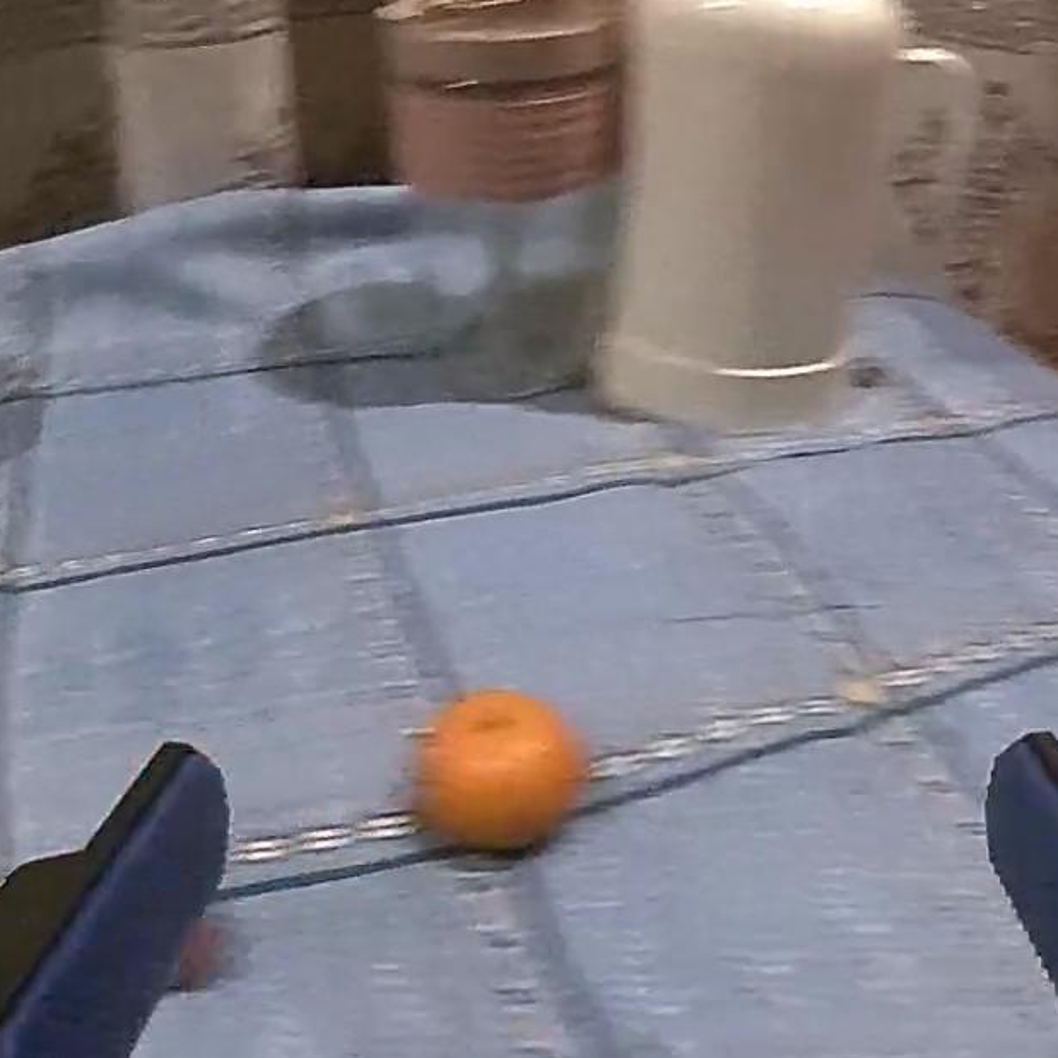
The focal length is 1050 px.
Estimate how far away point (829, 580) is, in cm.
34.4
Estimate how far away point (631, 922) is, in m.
0.232
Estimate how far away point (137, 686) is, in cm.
27.8
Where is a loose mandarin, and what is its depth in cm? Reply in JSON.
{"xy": [499, 769], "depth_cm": 23.7}
